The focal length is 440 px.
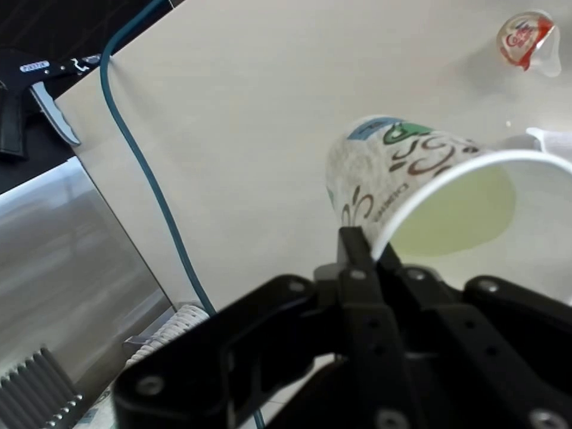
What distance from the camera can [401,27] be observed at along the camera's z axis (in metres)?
0.35

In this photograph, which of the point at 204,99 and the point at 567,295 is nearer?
the point at 567,295

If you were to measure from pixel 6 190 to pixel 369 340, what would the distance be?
648 mm

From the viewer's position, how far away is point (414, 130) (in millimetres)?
180

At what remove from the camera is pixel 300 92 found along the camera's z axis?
42.1cm

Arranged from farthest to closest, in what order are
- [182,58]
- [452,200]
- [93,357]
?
[93,357], [182,58], [452,200]

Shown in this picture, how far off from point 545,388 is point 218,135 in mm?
461

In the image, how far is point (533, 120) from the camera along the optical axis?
33.2cm

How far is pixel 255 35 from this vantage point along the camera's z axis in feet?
1.36

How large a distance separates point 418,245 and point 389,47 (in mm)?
209

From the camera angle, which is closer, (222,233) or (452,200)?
(452,200)

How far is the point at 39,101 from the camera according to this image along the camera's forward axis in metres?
0.62

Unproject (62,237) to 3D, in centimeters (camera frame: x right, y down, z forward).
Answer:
(-32.9, 3.4, 63.9)

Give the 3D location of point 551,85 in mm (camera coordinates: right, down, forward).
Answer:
(190, -92, 316)

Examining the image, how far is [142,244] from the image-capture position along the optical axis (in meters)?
0.71

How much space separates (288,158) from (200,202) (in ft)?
0.55

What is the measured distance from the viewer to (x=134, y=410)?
0.256 feet

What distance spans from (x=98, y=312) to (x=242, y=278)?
0.773ft

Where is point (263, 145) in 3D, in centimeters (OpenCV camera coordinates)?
(-2.5, -7.6, 47.7)

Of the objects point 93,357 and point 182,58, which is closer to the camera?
point 182,58

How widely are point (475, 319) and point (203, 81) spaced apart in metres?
0.43

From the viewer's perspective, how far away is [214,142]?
20.14 inches

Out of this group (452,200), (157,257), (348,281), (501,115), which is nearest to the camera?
(348,281)
